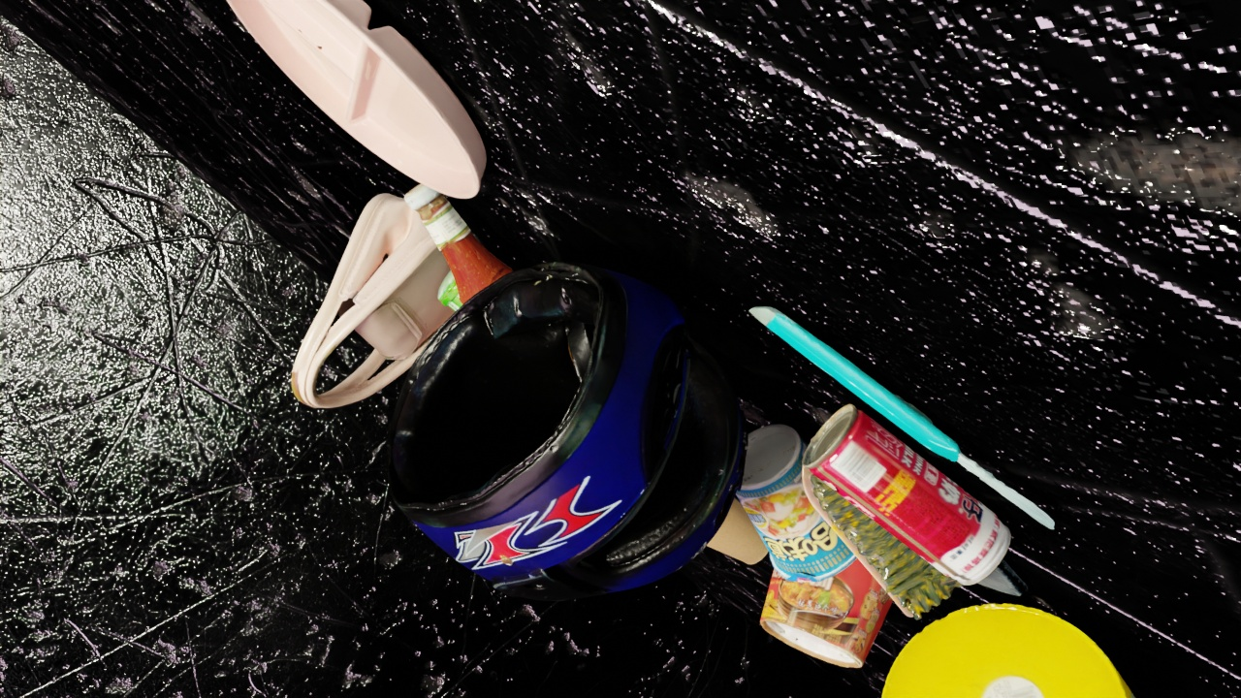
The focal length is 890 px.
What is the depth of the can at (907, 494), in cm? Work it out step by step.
Opposite edges: (819, 429), (999, 564)
Real size parallel to the image plane ≈ 14.9 cm
Apparent size = √((999 - 819)² + (564 - 429)²) = 225 px
Distance from the camera = focal length · real size / apparent size = 890 · 14.9 / 225 = 58.9 cm
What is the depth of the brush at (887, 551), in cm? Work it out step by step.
Opposite edges: (806, 489), (946, 599)
Real size parallel to the image plane ≈ 13.2 cm
Apparent size = √((946 - 806)² + (599 - 489)²) = 178 px
Distance from the camera = focal length · real size / apparent size = 890 · 13.2 / 178 = 66.0 cm
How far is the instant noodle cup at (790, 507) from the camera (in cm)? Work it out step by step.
Opposite edges: (752, 431), (820, 581)
Real size parallel to the image plane ≈ 13.9 cm
Apparent size = √((820 - 752)² + (581 - 431)²) = 165 px
Distance from the camera = focal length · real size / apparent size = 890 · 13.9 / 165 = 75.0 cm
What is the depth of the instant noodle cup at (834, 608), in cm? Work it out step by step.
Opposite edges: (769, 580), (880, 628)
Real size parallel to the image plane ≈ 12.4 cm
Apparent size = √((880 - 769)² + (628 - 580)²) = 121 px
Distance from the camera = focal length · real size / apparent size = 890 · 12.4 / 121 = 91.2 cm
